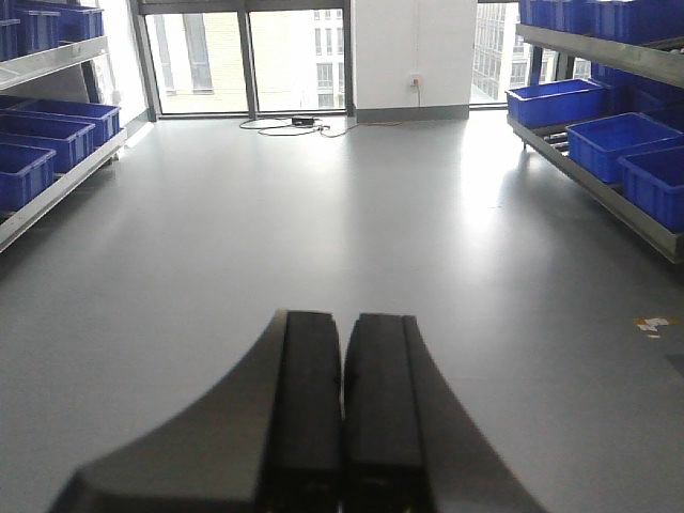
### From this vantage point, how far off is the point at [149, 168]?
3.40 m or so.

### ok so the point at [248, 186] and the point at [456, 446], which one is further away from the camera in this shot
The point at [248, 186].

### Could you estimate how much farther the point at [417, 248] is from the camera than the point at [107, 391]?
Roughly 0.80 m.

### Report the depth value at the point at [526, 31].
Depth: 3.09 m.

